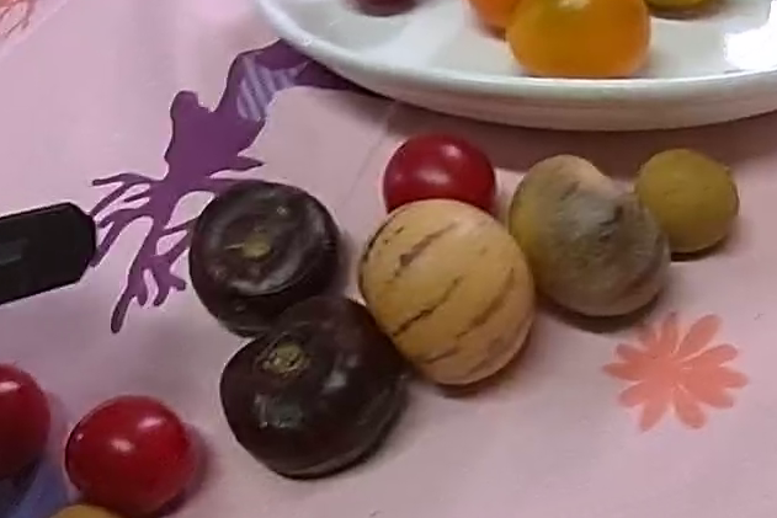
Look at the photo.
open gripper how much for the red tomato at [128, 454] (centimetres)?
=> 2.9 centimetres.
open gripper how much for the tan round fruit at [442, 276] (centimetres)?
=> 4.0 centimetres.
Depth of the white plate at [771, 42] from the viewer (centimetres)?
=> 20.4 centimetres.
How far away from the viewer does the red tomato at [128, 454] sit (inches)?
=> 6.5 inches.
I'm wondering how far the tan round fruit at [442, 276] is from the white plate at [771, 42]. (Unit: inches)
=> 6.5 inches.
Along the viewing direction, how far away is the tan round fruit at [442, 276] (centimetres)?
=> 14.8 centimetres.
